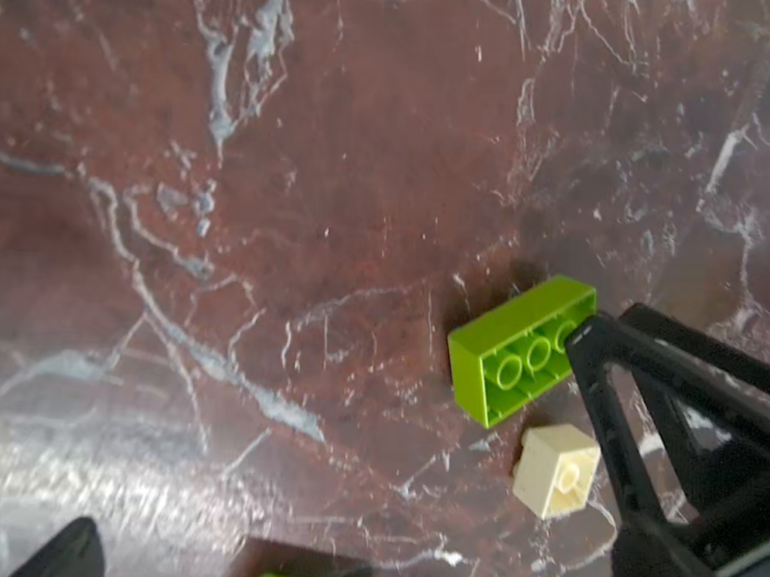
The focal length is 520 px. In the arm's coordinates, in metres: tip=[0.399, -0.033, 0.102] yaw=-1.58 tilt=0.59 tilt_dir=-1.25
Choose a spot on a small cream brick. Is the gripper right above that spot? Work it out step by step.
Small cream brick: at (552, 473)
Where the gripper would land: (217, 347)
Error right in the image ≈ 0.139 m
Error up in the image ≈ -0.086 m
Image right, in the arm's axes = (cos(yaw), sin(yaw)) = (cos(-1.58), sin(-1.58)) = (-0.009, -1.000)
Image up, in the arm's axes = (-sin(yaw), cos(yaw)) = (1.000, -0.009)
Move = error right × image right + error up × image up = 0.139 × (-0.009, -1.000) + (-0.086) × (1.000, -0.009) = (-0.087, -0.138) m
New position = tip + move = (0.399, -0.033) + (-0.087, -0.138) = (0.312, -0.171) m
Length of the move = √((-0.087)² + (-0.138)²) = 0.163 m
Lined up (within 0.02 m)? 0.163 ≥ 0.02, so no
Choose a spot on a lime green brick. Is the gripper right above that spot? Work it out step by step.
Lime green brick: at (505, 348)
Where the gripper would land: (217, 347)
Error right in the image ≈ 0.107 m
Error up in the image ≈ -0.021 m
Image right, in the arm's axes = (cos(yaw), sin(yaw)) = (cos(-1.58), sin(-1.58)) = (-0.009, -1.000)
Image up, in the arm's axes = (-sin(yaw), cos(yaw)) = (1.000, -0.009)
Move = error right × image right + error up × image up = 0.107 × (-0.009, -1.000) + (-0.021) × (1.000, -0.009) = (-0.022, -0.107) m
New position = tip + move = (0.399, -0.033) + (-0.022, -0.107) = (0.377, -0.140) m
Length of the move = √((-0.022)² + (-0.107)²) = 0.109 m
Lined up (within 0.02 m)? 0.109 ≥ 0.02, so no
